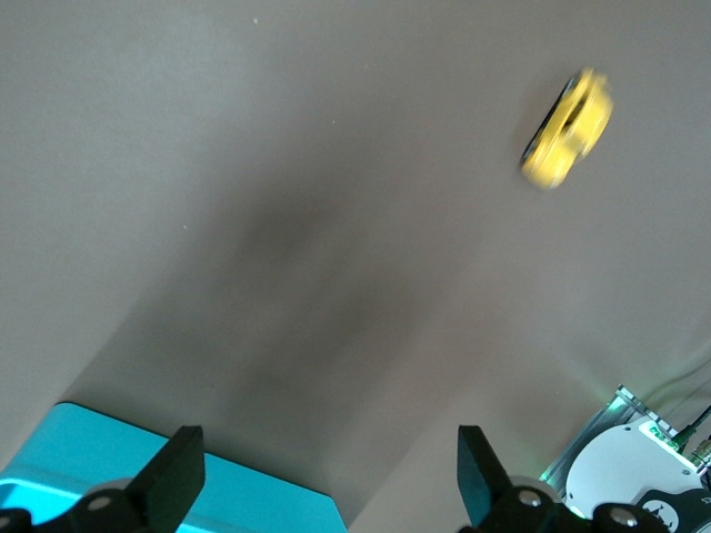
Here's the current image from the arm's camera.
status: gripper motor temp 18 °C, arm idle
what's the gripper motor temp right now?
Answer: The gripper motor temperature is 18 °C.
From the camera, how far is the spot at (421, 210) in meters? Digits only.
Answer: 0.407
How far apart are the spot at (626, 430) and the spot at (507, 345) in real space, point to point in meters? Digits only.
Answer: 0.253
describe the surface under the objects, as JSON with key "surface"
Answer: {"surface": "plain grey, mostly bare"}
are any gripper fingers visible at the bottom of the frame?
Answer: Yes, two dark gripper fingers are visible along the bottom edge.
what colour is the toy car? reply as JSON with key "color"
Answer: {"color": "yellow"}
So how far away from us is the bin near (244, 495) in this picture in meters? Digits only.
Answer: 0.395
Now find how far the spot at (421, 210) is from the bin near (244, 495). Report lengths in meters. Digits only.
Answer: 0.312
